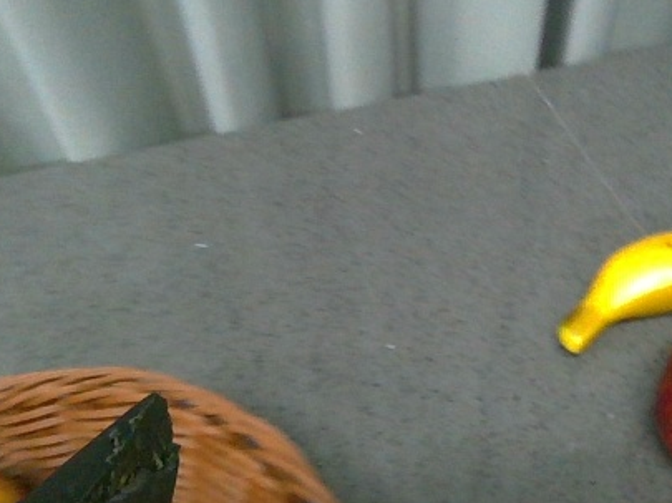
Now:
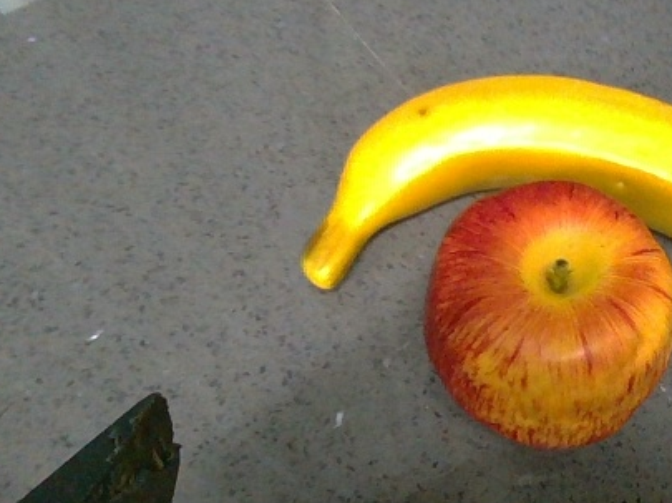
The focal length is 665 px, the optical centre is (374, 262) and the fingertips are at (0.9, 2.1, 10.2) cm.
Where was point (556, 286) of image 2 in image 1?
out of view
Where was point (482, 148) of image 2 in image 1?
out of view
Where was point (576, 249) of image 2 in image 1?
out of view
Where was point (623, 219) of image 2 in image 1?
out of view
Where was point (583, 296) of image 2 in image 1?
out of view
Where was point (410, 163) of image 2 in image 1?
[655, 278]
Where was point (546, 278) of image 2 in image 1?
out of view
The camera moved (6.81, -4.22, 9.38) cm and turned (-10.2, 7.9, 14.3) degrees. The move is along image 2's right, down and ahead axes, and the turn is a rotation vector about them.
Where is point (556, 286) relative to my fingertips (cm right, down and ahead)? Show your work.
Same point in image 1: out of view, so can't triangulate
Depth ~ 16.8 cm
Right of the camera = (x - centre x) * depth / focal length = (556 - 374) * 16.8 / 665 = 4.6 cm
Down from the camera = (y - centre y) * depth / focal length = (286 - 262) * 16.8 / 665 = 0.6 cm
From the fingertips = (right, down, depth) - fingertips = (4.6, 0.6, 16.8) - (0.9, 2.1, 10.2) = (3.7, -1.5, 6.6) cm
Between the fingers? no
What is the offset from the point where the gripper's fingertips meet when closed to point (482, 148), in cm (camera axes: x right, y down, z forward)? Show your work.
Same point in image 1: out of view, so can't triangulate
Depth ~ 23.1 cm
Right of the camera = (x - centre x) * depth / focal length = (482 - 374) * 23.1 / 665 = 3.8 cm
Down from the camera = (y - centre y) * depth / focal length = (148 - 262) * 23.1 / 665 = -4.0 cm
From the fingertips = (right, down, depth) - fingertips = (3.8, -4.0, 23.1) - (0.9, 2.1, 10.2) = (2.9, -6.1, 12.9) cm
Between the fingers? no
